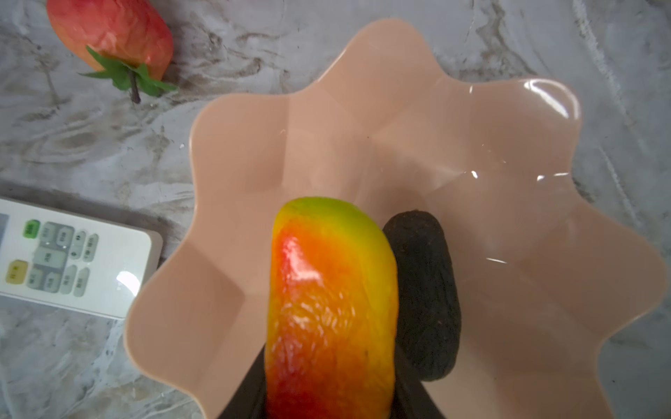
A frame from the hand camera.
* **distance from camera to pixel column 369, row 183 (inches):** 6.6
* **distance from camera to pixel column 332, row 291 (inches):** 2.4
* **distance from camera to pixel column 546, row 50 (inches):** 7.6
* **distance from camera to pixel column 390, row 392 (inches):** 2.4
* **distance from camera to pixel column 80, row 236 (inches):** 5.8
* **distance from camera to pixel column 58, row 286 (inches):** 5.8
